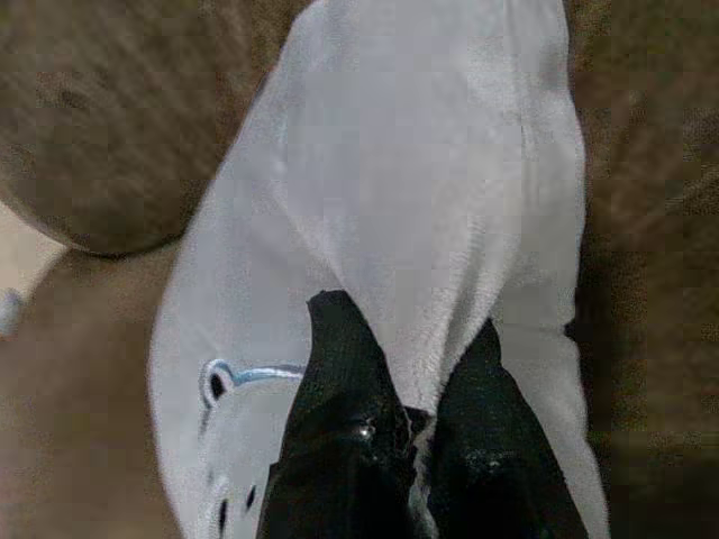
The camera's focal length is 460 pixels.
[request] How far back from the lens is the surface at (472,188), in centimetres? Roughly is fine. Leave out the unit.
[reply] 7
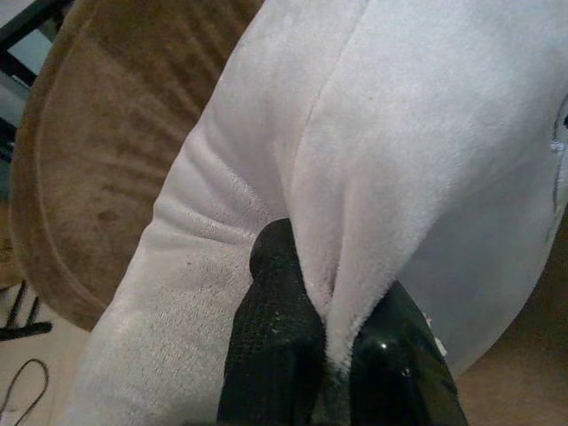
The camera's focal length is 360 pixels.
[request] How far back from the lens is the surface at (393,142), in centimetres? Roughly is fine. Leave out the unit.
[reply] 6
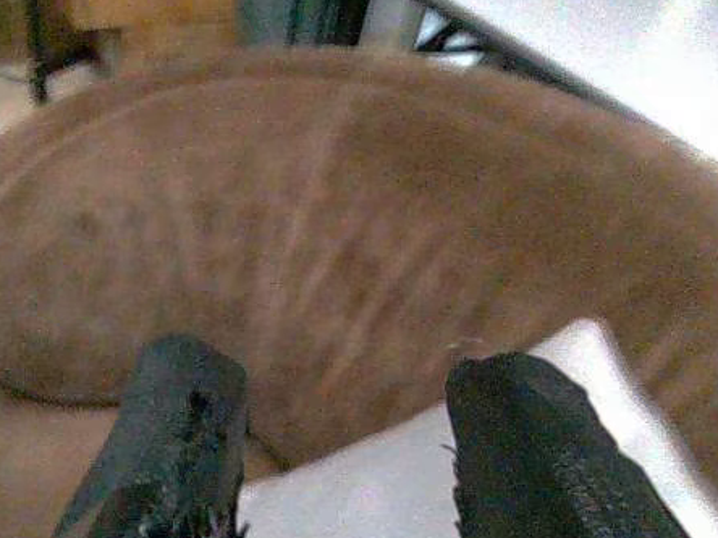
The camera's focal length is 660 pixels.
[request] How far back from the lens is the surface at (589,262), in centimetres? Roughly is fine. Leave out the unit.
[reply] 48
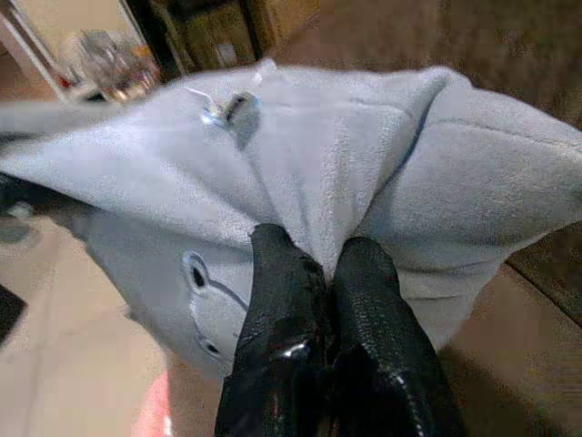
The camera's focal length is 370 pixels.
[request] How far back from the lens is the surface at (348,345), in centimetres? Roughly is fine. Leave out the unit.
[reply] 6
